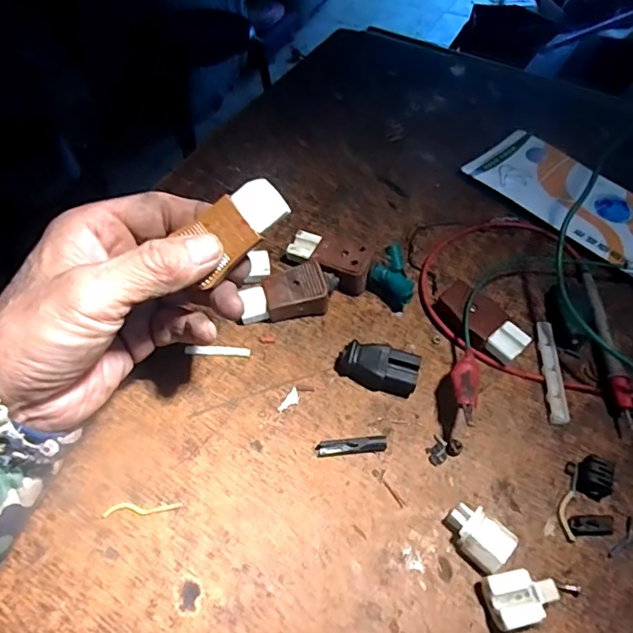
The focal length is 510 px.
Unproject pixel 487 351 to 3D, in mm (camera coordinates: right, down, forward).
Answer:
(106, 22, 327)

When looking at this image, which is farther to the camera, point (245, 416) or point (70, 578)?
point (245, 416)

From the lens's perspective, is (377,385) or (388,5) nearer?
(377,385)

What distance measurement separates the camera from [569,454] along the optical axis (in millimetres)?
303

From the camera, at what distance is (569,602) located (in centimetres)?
26.1

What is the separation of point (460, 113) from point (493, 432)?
0.307m

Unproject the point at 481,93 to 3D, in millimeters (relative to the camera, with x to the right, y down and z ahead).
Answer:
(157, -214, 495)

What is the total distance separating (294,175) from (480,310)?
0.186 m

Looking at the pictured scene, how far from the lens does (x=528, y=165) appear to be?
1.431ft

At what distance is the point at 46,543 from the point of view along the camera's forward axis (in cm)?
26.2

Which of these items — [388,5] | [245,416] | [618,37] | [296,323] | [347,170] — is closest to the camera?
[245,416]

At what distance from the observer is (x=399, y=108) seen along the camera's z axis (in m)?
0.478

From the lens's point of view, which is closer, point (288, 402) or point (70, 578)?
point (70, 578)

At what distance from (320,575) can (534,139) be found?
1.285ft

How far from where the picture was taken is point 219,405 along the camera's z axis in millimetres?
308

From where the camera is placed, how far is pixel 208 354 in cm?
32.5

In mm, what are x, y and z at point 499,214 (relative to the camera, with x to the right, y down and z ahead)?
(142, -80, 406)

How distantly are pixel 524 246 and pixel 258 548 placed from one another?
280mm

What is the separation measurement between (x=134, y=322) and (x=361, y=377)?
136 mm

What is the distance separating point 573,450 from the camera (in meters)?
0.304

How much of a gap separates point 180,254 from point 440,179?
0.273m

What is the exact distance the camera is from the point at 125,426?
0.981 feet

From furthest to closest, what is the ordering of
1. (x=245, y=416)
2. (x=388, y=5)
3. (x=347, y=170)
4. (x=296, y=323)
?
1. (x=388, y=5)
2. (x=347, y=170)
3. (x=296, y=323)
4. (x=245, y=416)
